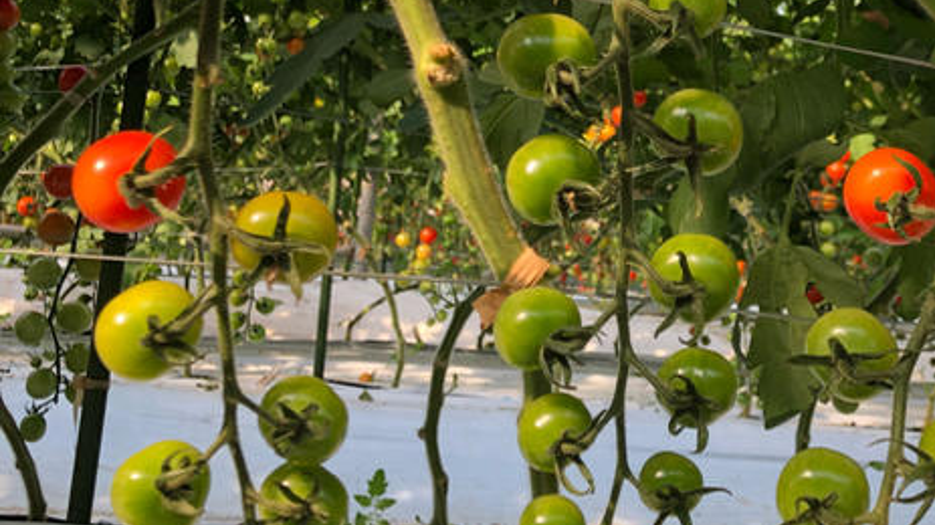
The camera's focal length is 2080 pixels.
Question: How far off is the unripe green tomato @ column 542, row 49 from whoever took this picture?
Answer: 54.3 cm.

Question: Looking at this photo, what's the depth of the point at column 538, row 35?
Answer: 54.4 cm.

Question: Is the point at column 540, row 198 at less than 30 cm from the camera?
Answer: No.

